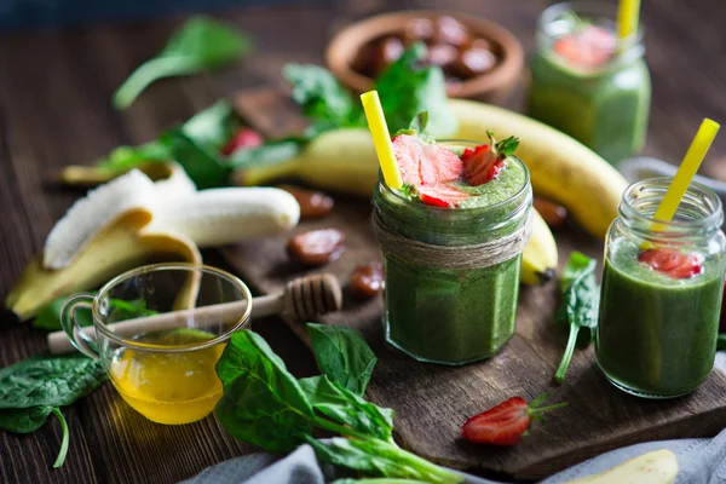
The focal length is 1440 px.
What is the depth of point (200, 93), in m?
0.992
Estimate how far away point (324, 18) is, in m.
1.112
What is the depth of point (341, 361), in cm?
67.7
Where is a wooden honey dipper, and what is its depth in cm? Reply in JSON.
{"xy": [229, 312], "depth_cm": 70.5}
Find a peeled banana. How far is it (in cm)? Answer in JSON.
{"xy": [145, 232], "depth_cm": 76.4}
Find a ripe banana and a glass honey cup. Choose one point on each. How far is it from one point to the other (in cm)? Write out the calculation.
Ripe banana: at (537, 154), depth ≈ 79.8 cm
Glass honey cup: at (162, 336), depth ≈ 70.5 cm
Gap in the image plane ≈ 21.7 cm
Depth gap = 79.8 - 70.5 = 9.3 cm
Total distance = sqrt(gap in the image plane^2 + depth gap^2) = sqrt(21.7^2 + 9.3^2) = 23.6 cm
